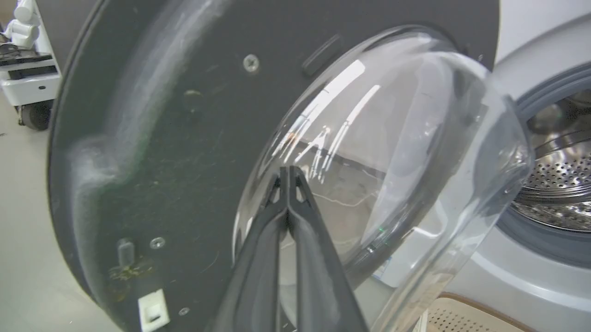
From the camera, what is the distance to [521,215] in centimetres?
39.1

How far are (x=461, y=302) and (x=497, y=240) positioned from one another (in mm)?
160

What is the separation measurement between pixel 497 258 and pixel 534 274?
2.48 inches

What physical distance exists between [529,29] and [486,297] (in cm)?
50.1

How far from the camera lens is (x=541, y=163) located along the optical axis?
0.352 m

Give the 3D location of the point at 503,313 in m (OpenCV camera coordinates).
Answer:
(0.435, 0.319, 0.435)

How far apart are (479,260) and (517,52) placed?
1.256 feet

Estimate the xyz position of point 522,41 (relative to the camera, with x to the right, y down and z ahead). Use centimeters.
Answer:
(31.1, -16.2, 28.5)

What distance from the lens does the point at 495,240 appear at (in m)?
0.414

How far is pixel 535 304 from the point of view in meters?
0.395

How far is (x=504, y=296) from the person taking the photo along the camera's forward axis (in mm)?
425

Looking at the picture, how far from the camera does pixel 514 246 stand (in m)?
0.400

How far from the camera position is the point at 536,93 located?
1.009 ft

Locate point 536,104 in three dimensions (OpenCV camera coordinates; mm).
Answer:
(356, -82, 311)

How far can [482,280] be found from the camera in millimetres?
440

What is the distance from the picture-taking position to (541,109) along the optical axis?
0.309 metres
